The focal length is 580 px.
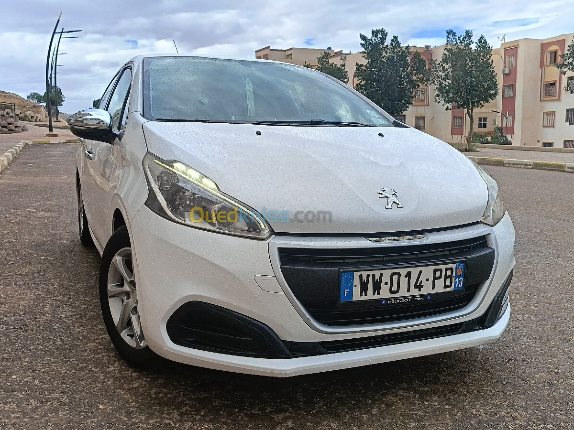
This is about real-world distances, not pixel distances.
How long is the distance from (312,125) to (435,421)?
143 cm

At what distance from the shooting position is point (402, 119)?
55.9 m

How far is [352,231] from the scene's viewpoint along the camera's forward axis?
6.31 feet

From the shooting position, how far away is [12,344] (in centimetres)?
257

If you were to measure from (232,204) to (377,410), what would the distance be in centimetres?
90

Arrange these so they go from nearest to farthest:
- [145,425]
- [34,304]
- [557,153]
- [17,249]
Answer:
[145,425] → [34,304] → [17,249] → [557,153]

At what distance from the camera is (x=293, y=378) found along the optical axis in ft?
7.59

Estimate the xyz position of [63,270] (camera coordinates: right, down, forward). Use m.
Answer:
(-1.49, 0.37, 3.81)

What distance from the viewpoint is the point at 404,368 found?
7.92 feet

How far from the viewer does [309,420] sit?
6.54ft

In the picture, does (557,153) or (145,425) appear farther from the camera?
(557,153)

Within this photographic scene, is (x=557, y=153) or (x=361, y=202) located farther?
(x=557, y=153)

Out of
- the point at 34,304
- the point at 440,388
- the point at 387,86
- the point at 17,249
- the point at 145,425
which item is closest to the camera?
the point at 145,425

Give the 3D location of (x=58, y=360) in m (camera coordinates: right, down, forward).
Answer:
(-0.97, 0.61, 2.41)

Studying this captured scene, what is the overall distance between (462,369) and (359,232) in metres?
0.92

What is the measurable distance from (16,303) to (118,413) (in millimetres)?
1486

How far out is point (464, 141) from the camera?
5134 centimetres

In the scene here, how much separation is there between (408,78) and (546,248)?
43.6m

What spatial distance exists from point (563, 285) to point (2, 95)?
209ft

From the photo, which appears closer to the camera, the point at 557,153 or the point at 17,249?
the point at 17,249

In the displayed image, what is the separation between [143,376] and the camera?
2.26 m

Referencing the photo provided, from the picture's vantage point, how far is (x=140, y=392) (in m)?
2.14

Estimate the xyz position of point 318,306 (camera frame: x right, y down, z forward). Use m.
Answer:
(0.10, 0.30, 1.90)
